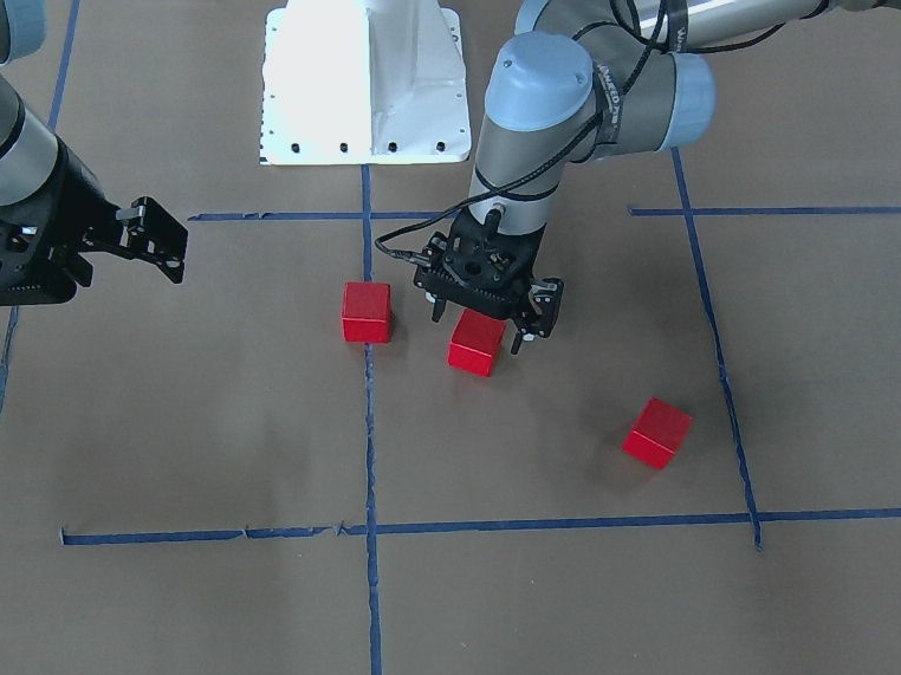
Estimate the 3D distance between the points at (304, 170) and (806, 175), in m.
0.647
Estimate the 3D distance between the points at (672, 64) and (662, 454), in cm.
37.8
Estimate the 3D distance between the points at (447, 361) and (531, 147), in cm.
31.1
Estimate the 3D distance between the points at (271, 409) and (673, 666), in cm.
48.6
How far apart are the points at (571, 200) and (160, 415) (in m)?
0.559
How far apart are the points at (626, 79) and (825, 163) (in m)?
0.560
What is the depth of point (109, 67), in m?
1.072
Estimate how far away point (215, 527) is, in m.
0.829
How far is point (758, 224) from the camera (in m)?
1.016
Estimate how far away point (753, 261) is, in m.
0.999
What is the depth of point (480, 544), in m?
0.834
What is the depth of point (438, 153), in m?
1.029
